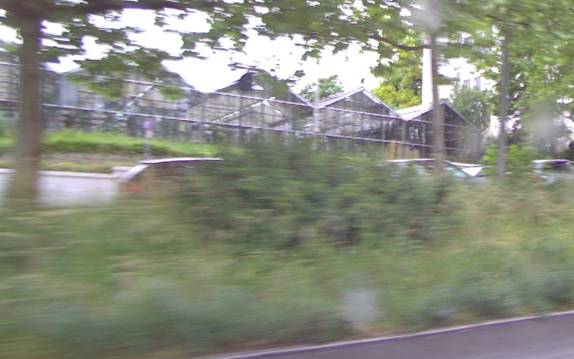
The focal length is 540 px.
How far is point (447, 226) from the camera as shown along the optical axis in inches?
325

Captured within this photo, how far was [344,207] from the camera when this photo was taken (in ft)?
23.7

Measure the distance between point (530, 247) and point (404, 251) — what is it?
2166 millimetres

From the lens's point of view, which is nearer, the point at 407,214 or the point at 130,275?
the point at 130,275

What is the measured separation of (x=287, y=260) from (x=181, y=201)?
203cm

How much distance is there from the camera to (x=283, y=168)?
7566mm

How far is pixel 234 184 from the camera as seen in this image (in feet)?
24.3

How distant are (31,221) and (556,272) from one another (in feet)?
21.1

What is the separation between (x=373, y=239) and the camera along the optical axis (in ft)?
24.3

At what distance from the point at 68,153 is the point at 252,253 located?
19260mm

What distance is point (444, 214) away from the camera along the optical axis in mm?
8380

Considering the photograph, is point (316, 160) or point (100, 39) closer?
point (316, 160)

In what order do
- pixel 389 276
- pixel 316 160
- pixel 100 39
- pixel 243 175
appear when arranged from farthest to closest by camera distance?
pixel 100 39
pixel 243 175
pixel 316 160
pixel 389 276

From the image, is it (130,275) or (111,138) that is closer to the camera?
(130,275)

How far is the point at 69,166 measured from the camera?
2090 centimetres

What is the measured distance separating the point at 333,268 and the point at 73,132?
825 inches

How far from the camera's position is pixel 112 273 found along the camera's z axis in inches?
234

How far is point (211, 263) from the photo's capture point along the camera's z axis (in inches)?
251

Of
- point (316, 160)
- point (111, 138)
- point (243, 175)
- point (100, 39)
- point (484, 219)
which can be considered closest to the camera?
point (316, 160)

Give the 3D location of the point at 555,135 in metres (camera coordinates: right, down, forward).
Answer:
(16.74, -2.68, 31.69)

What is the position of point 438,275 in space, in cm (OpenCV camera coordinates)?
(190, 116, 658)

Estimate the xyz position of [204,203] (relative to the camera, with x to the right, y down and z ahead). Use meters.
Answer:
(-1.11, 0.32, 7.82)

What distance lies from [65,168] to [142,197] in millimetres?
13633
